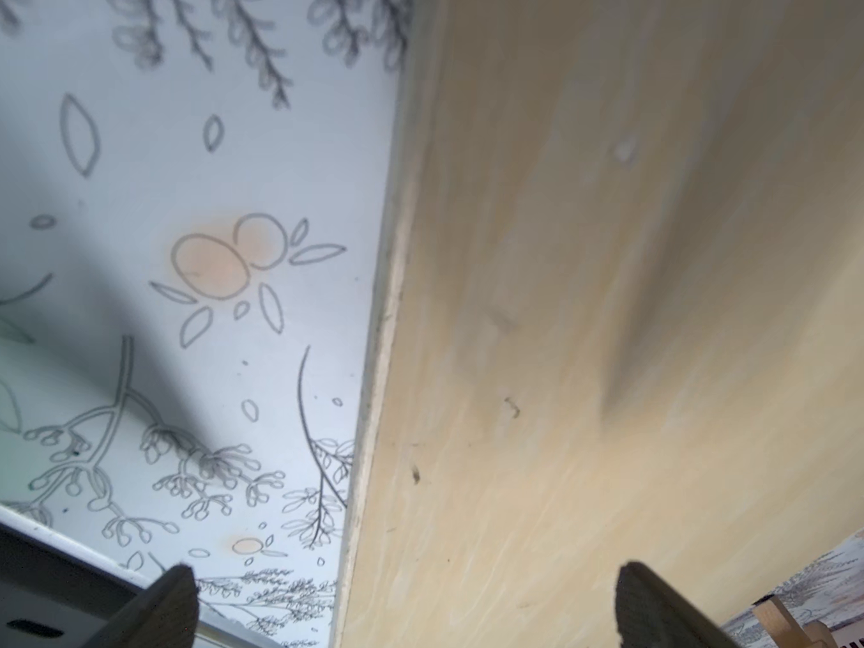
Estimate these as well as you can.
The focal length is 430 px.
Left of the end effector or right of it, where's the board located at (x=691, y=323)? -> Right.
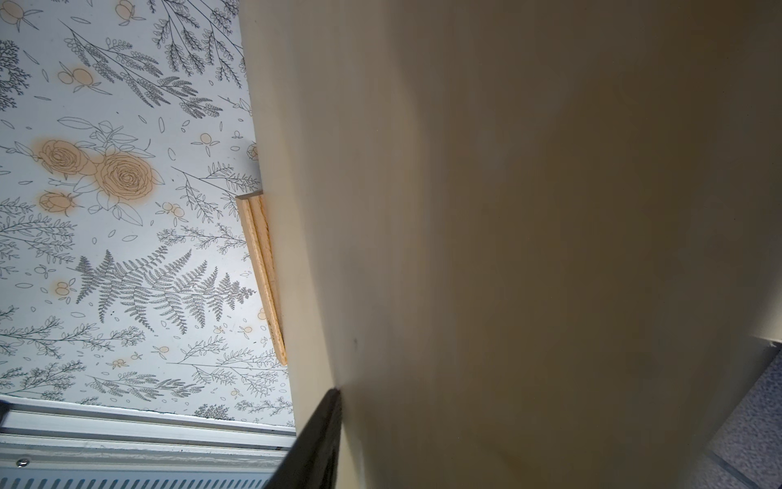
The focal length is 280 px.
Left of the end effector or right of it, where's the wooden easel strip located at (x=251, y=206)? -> Left.
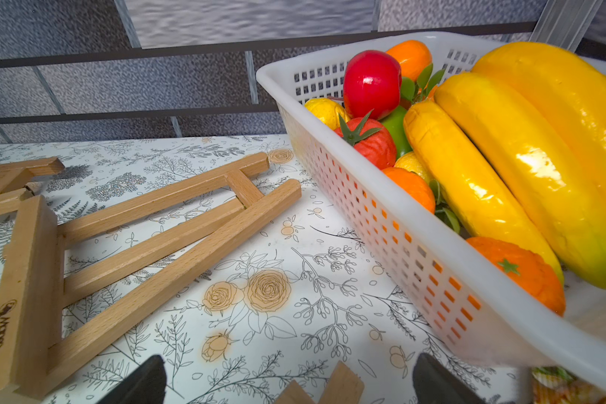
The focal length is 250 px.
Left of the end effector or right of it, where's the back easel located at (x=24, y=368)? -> Left.
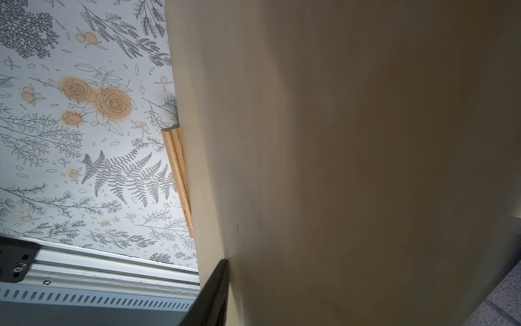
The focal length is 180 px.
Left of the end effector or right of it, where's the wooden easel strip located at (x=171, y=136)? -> Left.
